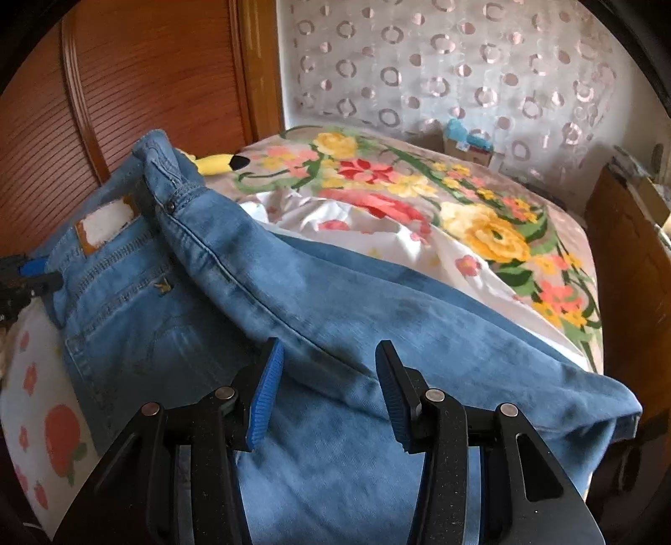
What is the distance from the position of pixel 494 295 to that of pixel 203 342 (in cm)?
35.8

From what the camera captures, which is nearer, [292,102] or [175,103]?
[175,103]

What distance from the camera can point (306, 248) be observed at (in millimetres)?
211

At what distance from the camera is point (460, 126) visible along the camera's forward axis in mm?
1288

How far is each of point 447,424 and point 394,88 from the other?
1869 millimetres

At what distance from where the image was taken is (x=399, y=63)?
3.884 feet

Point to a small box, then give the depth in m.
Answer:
[466, 147], 1.244 m

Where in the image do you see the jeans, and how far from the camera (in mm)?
(336, 302), 149 mm

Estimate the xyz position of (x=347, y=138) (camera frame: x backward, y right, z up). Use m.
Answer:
(-1.046, 0.085, 0.628)

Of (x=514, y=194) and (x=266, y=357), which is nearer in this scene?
(x=266, y=357)

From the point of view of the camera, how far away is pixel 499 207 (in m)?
0.75

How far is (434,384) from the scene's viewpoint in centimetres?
12.6

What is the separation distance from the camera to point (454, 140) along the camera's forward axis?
129.4 centimetres

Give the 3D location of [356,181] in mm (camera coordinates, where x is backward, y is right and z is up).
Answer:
(-833, 95, 327)

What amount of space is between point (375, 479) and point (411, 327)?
8.8 cm

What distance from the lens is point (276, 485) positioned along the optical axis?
9.1cm

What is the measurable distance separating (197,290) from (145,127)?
0.86 meters

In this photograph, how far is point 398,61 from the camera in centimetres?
117.7

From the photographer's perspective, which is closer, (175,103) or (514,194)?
(175,103)
